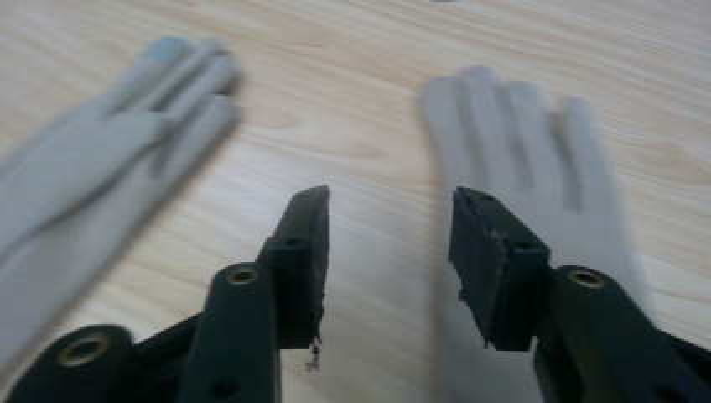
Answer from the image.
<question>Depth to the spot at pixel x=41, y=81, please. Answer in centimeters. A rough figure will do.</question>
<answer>Somewhere near 21 centimetres.</answer>
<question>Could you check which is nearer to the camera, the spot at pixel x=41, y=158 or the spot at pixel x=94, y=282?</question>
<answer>The spot at pixel x=94, y=282 is closest.</answer>
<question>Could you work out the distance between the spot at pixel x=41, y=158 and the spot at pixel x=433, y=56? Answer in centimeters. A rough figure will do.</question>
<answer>The distance is about 22 centimetres.</answer>
